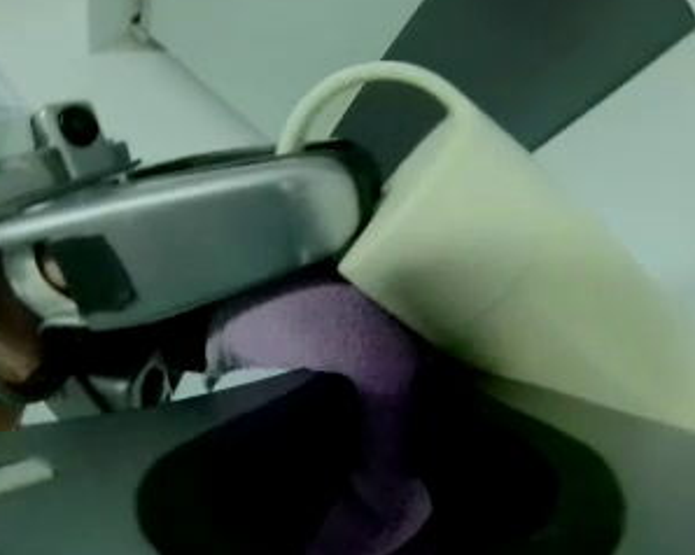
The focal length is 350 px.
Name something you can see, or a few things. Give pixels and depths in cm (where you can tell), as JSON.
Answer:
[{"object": "bunched purple cloth", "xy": [332, 360], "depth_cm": 10.3}, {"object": "tilted cup", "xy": [528, 267]}]

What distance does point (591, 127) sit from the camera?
0.325 meters

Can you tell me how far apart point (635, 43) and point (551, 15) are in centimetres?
10.3

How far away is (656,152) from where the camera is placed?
21.6cm

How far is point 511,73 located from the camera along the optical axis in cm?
35.0

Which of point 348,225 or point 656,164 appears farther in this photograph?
point 656,164

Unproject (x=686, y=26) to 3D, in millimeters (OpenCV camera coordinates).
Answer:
(356, -248, 206)

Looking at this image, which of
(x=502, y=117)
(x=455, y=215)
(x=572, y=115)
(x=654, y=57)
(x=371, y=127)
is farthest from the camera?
(x=371, y=127)

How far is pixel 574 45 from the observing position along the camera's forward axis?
0.949 feet

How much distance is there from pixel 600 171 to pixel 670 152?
79 millimetres

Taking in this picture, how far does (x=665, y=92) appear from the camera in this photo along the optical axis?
0.745ft

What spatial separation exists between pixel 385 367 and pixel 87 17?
1160 mm

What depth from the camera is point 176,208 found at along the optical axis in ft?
0.229

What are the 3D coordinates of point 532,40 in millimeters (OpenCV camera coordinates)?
(210, -266, 308)

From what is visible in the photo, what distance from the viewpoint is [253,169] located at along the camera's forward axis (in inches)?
2.77

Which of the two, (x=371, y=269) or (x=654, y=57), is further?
(x=654, y=57)

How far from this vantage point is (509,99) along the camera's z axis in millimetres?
379

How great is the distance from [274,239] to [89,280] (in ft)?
0.148
